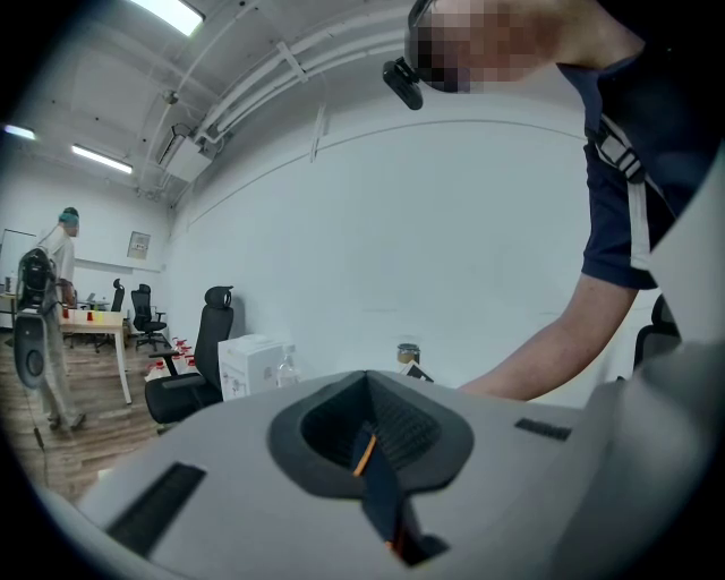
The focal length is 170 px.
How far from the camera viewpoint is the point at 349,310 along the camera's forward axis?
0.81 meters

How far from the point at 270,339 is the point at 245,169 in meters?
1.81

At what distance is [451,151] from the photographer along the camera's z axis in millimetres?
686

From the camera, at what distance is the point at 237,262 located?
3.982 ft

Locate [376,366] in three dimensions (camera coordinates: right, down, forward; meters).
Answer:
(0.066, 0.356, 0.737)

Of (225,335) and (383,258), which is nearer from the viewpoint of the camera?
(383,258)

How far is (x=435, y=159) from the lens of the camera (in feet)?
2.35

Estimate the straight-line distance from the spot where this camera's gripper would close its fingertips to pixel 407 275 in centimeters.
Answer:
65.6

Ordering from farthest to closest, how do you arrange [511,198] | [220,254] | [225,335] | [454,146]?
1. [220,254]
2. [225,335]
3. [454,146]
4. [511,198]

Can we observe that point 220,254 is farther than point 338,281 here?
Yes

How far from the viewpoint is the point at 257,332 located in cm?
104.4

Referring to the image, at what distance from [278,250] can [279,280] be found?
7.79 inches

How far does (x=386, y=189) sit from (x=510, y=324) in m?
0.84

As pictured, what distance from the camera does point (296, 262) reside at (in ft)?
3.15

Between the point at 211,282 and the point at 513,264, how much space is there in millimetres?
2301

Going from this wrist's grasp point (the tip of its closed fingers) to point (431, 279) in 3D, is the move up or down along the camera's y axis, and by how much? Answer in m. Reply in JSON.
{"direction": "up", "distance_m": 0.093}

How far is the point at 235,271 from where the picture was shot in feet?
3.99

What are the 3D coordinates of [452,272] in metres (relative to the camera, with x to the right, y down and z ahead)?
(0.376, -0.067, 0.662)

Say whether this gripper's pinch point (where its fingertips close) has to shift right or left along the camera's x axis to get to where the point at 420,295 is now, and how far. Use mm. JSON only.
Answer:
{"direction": "right", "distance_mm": 240}

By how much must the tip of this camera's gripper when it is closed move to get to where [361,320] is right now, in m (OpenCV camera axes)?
(-0.009, 0.093, 0.676)

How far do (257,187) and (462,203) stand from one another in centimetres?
156.5

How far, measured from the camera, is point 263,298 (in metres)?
1.04

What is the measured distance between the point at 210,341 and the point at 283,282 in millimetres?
711

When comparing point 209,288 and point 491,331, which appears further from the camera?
point 209,288

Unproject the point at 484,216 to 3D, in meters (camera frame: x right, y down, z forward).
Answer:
(0.535, -0.315, 0.623)

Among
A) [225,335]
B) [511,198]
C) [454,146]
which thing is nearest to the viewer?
[511,198]

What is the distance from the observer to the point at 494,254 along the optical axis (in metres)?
0.60
